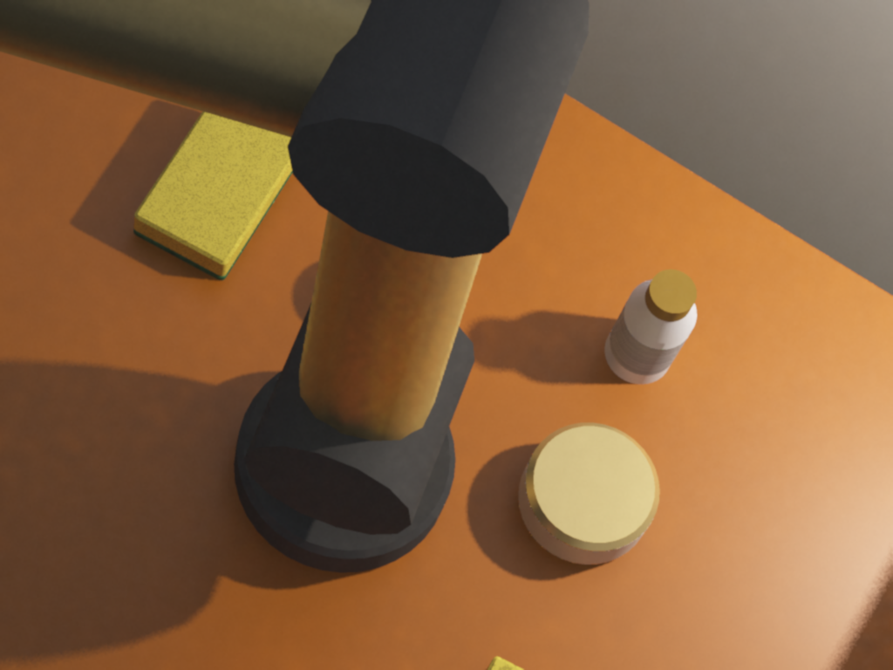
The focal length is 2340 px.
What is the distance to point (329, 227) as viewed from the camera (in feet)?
3.771

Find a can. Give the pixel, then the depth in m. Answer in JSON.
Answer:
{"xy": [589, 493], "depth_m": 1.449}

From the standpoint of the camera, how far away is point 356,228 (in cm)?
105.5

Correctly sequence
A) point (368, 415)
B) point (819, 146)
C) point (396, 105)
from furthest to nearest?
point (819, 146)
point (368, 415)
point (396, 105)

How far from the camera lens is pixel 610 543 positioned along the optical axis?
1.438 meters

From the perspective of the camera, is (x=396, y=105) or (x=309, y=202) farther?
(x=309, y=202)

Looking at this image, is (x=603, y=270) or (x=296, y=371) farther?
(x=603, y=270)

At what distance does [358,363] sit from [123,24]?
0.846 ft

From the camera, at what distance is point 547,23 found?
1.011 metres

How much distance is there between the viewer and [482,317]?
5.003 feet

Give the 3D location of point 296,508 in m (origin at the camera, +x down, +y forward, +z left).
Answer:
(0.103, 1.389, 0.089)

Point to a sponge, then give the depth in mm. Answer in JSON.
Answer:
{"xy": [214, 193], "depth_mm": 1502}

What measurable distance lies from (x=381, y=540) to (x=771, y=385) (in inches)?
11.62

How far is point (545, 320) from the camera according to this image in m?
1.531

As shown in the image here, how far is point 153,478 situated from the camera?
56.94 inches

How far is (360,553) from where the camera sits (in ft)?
4.633

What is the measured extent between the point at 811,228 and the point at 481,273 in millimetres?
535

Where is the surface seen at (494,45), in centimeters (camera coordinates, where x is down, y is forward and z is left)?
(-12.3, 99.2, -2.1)

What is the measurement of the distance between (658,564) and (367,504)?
8.92 inches
